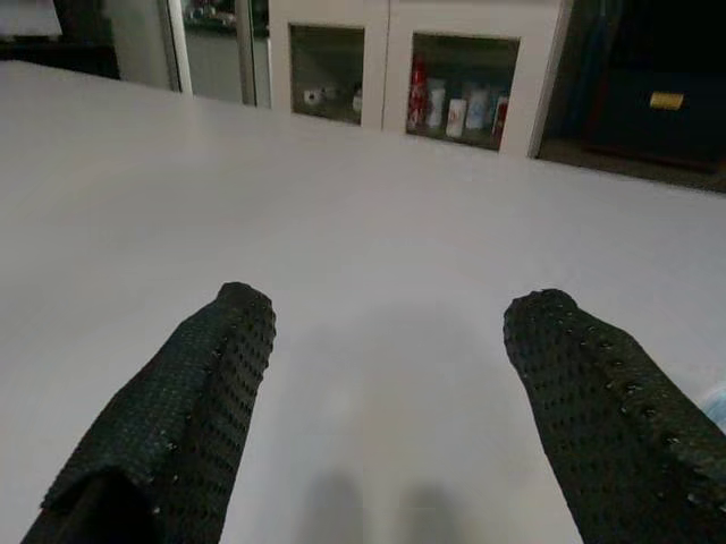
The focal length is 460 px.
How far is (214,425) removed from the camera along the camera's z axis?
6.9cm

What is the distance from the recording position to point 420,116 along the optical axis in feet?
3.686

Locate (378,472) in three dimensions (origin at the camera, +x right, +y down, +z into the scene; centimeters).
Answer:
(0.7, 7.3, 16.6)

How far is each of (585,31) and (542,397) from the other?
1035 mm

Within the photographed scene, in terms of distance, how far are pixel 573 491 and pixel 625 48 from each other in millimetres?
982

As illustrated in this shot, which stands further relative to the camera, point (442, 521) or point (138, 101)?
point (138, 101)

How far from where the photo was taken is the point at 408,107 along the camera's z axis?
1.084 meters

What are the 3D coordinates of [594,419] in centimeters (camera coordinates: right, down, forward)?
(3.6, 2.3, 7.0)

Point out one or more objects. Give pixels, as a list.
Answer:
- cabinet (441, 78)

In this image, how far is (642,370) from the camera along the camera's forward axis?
0.068 meters

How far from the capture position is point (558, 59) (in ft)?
2.981

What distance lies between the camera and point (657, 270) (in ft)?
1.012

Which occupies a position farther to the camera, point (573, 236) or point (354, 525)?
point (573, 236)

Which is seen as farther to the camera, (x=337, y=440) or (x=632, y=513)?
(x=337, y=440)

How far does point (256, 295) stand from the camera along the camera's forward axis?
0.098 m

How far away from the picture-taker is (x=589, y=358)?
0.237 feet

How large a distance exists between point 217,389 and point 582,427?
0.188 feet

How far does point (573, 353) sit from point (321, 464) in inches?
4.61
